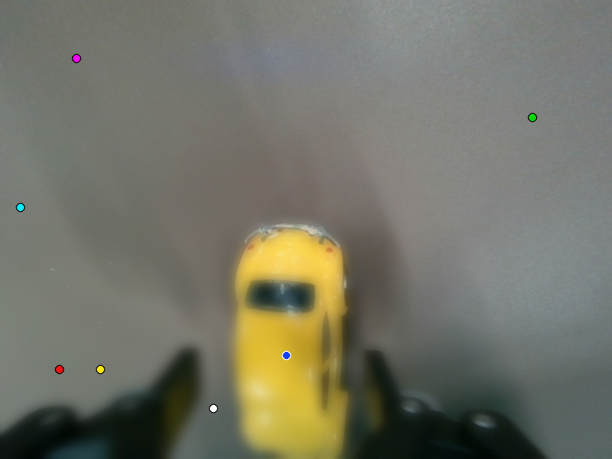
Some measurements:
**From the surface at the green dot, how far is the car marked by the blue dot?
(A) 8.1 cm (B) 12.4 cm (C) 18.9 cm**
(B) 12.4 cm

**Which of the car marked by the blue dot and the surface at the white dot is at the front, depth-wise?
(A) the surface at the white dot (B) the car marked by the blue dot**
(B) the car marked by the blue dot

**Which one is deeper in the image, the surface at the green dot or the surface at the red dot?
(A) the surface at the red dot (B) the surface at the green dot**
(A) the surface at the red dot

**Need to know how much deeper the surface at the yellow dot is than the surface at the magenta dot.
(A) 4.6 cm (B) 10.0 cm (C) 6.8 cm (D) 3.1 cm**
(D) 3.1 cm

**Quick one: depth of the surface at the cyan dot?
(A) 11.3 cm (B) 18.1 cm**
(B) 18.1 cm

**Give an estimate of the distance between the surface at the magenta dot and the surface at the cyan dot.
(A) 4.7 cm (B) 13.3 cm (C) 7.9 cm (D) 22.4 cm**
(C) 7.9 cm

